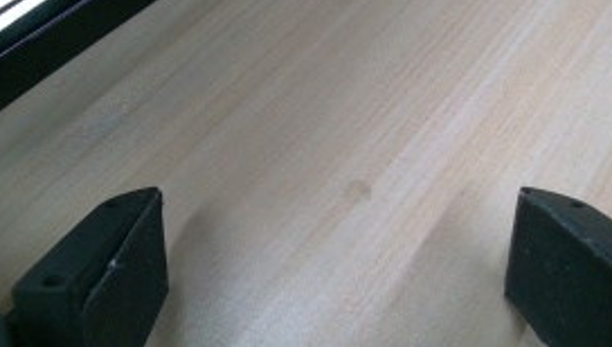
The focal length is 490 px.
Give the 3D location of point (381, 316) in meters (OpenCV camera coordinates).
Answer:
(0.016, 0.030, 0.101)

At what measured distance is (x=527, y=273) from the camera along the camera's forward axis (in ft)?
0.276

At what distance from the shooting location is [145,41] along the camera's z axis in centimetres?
13.8

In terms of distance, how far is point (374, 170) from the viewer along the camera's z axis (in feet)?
0.391

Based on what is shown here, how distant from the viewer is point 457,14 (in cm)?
14.8

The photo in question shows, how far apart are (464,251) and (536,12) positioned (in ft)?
0.274

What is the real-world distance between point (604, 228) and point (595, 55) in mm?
90

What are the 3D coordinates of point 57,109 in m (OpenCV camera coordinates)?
(-0.065, -0.017, 0.125)

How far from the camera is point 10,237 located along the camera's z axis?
0.107 meters

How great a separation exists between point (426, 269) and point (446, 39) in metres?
0.070

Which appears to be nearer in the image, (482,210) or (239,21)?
(482,210)

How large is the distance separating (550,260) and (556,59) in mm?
85

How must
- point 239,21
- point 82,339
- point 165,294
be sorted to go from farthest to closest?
1. point 239,21
2. point 165,294
3. point 82,339

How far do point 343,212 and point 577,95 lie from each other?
0.073 m

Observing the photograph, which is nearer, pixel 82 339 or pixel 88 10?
pixel 82 339

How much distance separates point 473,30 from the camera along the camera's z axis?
0.144 meters

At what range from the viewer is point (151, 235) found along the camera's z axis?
84mm

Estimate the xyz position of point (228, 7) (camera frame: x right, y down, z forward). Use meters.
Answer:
(-0.023, -0.049, 0.146)

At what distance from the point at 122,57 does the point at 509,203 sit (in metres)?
0.108

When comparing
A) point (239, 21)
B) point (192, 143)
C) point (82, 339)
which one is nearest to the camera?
point (82, 339)

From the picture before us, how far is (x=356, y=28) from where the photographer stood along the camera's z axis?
143 millimetres

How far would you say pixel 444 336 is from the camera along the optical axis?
0.100 m
